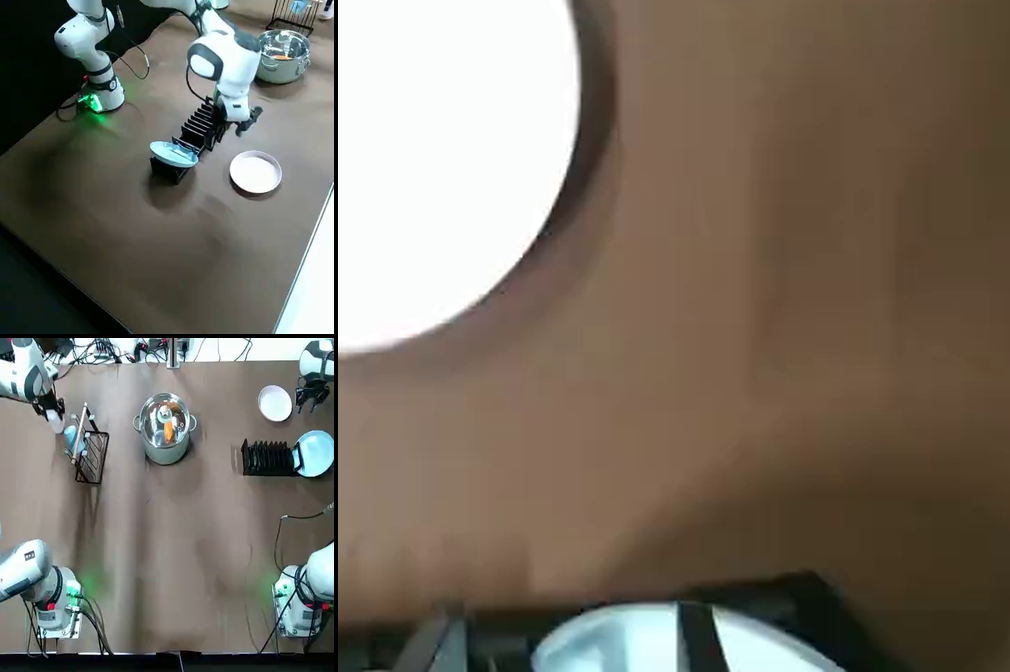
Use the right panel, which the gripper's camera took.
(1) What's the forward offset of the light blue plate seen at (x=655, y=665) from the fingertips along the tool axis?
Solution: 12.2 centimetres
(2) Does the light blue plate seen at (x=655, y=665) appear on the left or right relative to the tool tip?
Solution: right
